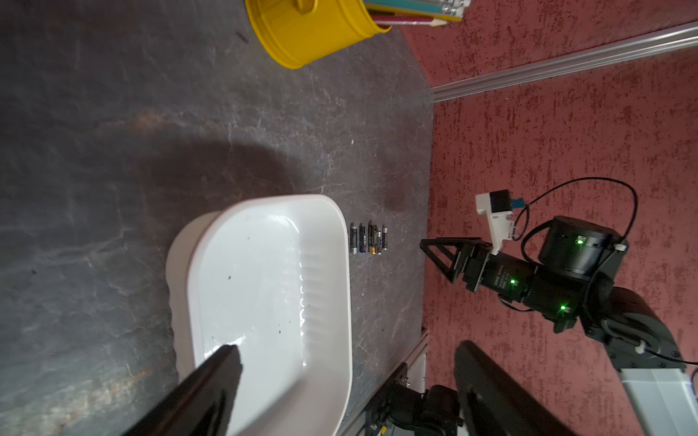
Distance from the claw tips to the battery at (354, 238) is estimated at 0.304 m.
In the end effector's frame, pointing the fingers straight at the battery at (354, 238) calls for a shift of 0.014 m right and 0.122 m down.
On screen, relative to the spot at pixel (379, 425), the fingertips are higher.
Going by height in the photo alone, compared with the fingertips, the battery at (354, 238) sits higher.
